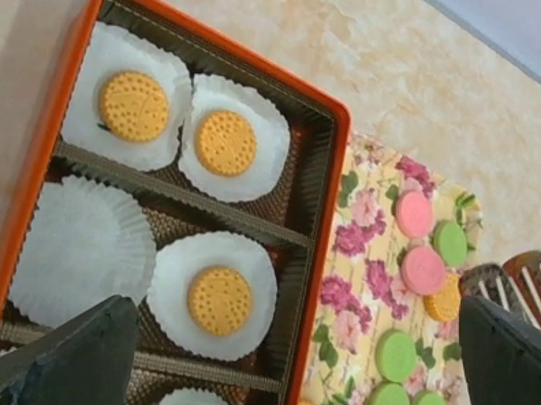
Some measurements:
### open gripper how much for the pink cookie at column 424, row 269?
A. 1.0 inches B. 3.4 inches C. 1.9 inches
C

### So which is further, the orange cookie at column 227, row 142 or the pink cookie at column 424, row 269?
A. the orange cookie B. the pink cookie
B

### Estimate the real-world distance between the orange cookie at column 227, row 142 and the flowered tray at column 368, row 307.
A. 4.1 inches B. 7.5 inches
B

